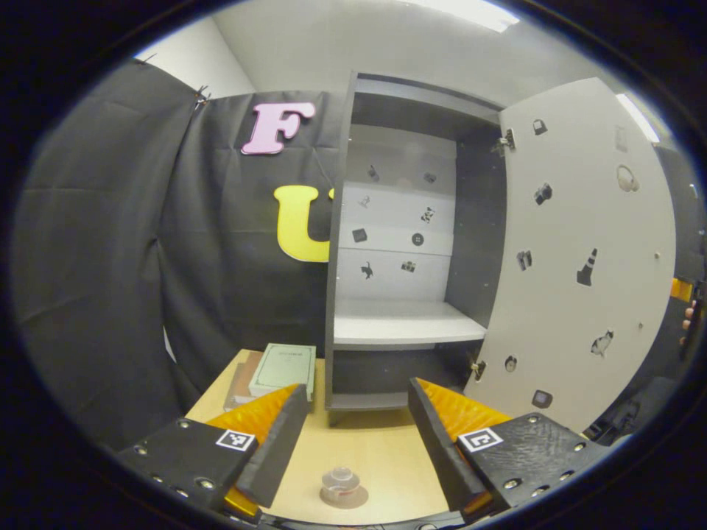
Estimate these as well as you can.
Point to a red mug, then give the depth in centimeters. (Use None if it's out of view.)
None
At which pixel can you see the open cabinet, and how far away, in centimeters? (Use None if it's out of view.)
(403, 324), 53.9 centimetres
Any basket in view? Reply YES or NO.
NO
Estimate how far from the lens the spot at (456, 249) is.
71.2 centimetres
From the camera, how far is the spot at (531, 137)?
30.8 centimetres
